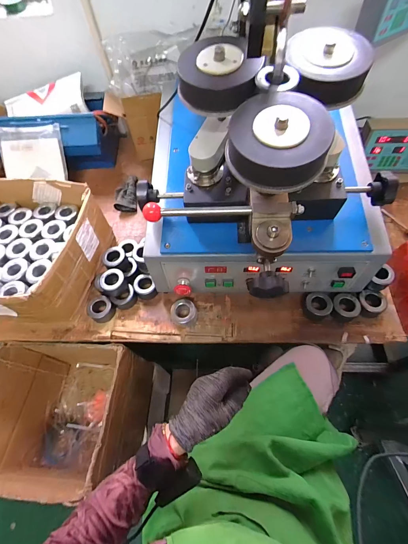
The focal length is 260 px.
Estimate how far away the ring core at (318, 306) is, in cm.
63.5
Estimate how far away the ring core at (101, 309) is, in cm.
66.5
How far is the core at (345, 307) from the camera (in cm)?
62.9
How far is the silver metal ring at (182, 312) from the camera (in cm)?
65.5
